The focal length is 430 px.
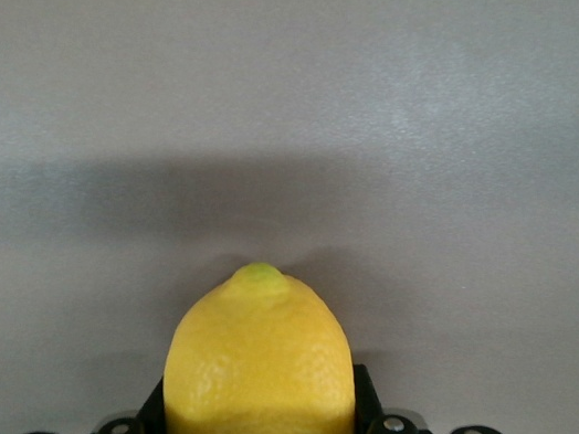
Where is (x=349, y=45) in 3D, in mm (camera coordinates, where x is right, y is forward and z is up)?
(21, 147, 58)

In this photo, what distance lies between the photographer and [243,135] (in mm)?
152

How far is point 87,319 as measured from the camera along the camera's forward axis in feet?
0.540

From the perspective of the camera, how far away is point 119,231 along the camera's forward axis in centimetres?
15.9

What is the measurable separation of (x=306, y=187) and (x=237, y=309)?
0.176ft

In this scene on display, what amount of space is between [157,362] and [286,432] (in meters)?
0.077

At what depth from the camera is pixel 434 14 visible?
0.144 m

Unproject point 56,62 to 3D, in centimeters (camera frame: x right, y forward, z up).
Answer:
(-8.2, 15.1, 5.4)

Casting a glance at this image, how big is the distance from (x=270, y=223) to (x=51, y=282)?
0.087 m

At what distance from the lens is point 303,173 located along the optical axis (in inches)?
6.03

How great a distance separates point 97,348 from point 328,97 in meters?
0.129

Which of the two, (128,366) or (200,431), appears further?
(128,366)

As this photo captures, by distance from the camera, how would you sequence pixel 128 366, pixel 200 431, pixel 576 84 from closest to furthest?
pixel 200 431 < pixel 576 84 < pixel 128 366

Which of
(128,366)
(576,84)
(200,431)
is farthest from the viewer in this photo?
(128,366)

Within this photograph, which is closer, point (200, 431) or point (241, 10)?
point (200, 431)

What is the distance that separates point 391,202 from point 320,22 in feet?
0.218

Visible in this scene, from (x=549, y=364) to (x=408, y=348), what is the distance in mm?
55

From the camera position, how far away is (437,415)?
16.4 cm

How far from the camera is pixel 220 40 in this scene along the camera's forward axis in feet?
0.486

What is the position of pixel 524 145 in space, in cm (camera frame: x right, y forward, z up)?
(8.2, 14.9, 2.5)

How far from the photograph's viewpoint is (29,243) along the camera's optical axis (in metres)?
0.161

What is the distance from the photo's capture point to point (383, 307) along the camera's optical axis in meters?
0.159

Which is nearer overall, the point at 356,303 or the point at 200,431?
the point at 200,431
